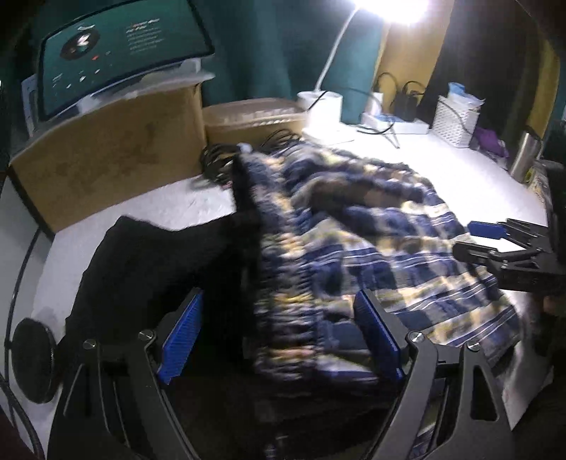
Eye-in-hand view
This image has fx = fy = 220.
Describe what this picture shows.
Black robotic grippers with blue parts reach over a white table holding a plaid cloth and a black garment, with a cardboard box, a screen, a lit lamp, cables and a white basket behind them.
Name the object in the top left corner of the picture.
It is a monitor or display screen with a dark teal image on it.
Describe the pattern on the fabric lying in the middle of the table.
It has a plaid pattern of dark blue, white and pale yellow.
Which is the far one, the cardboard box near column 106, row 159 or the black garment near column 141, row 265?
The farther one is the cardboard box.
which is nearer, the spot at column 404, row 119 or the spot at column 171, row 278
Pretty sure it's the spot at column 171, row 278.
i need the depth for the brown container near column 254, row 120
Maybe 10.2 inches.
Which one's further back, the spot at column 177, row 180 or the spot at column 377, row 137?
It's the spot at column 377, row 137.
